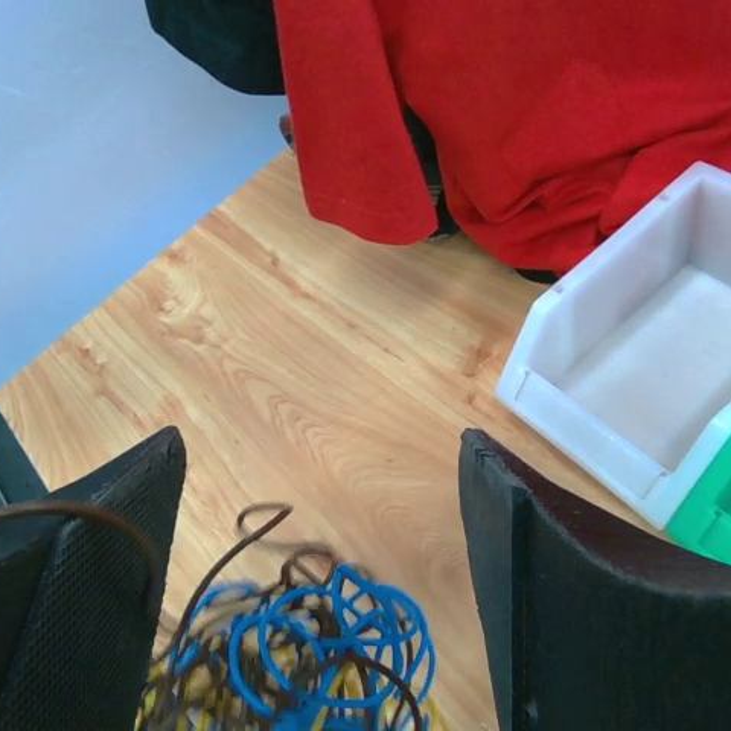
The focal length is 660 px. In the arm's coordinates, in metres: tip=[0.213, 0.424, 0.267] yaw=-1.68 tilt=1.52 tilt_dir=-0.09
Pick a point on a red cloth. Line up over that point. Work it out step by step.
Red cloth: at (576, 98)
Where the gripper would land: (474, 679)
Offset right in the picture ≈ 0.114 m
Offset up in the picture ≈ 0.301 m
Picture right, in the arm's axes = (cos(yaw), sin(yaw)) = (cos(-1.68), sin(-1.68)) = (-0.109, -0.994)
Picture up, in the arm's axes = (-sin(yaw), cos(yaw)) = (0.994, -0.109)
Move = offset right × picture right + offset up × picture up = 0.114 × (-0.109, -0.994) + 0.301 × (0.994, -0.109) = (0.287, -0.146) m
Target = tip + move = (0.213, 0.424) + (0.287, -0.146) = (0.500, 0.278) m
Distance to move = √(0.287² + (-0.146)²) = 0.322 m
Already lined up (within 0.02 m)? 0.322 ≥ 0.02, so no
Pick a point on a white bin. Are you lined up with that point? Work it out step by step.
White bin: at (679, 323)
Where the gripper would land: (474, 679)
Offset right in the picture ≈ 0.155 m
Offset up in the picture ≈ 0.200 m
Picture right, in the arm's axes = (cos(yaw), sin(yaw)) = (cos(-1.68), sin(-1.68)) = (-0.109, -0.994)
Picture up, in the arm's axes = (-sin(yaw), cos(yaw)) = (0.994, -0.109)
Move = offset right × picture right + offset up × picture up = 0.155 × (-0.109, -0.994) + 0.200 × (0.994, -0.109) = (0.182, -0.176) m
Target = tip + move = (0.213, 0.424) + (0.182, -0.176) = (0.395, 0.248) m
Distance to move = √(0.182² + (-0.176)²) = 0.253 m
Lined up (within 0.02 m)? 0.253 ≥ 0.02, so no
